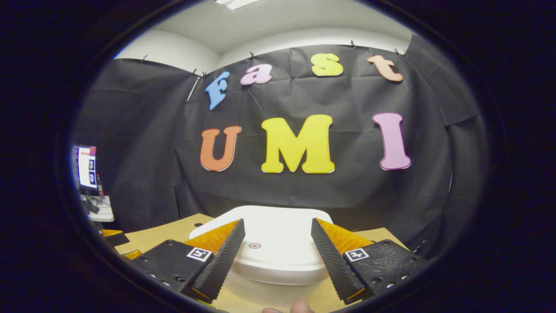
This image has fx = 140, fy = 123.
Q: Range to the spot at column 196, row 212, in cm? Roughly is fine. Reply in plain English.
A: 82 centimetres, roughly.
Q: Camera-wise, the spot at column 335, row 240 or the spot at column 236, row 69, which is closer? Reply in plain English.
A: I'd say the spot at column 335, row 240.
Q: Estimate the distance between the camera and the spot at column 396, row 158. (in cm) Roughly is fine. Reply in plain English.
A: Roughly 45 centimetres from the viewpoint.
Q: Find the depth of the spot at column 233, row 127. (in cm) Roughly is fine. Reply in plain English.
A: 76 centimetres.
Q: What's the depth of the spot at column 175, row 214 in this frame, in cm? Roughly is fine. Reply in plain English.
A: The camera is 81 centimetres from the spot at column 175, row 214.
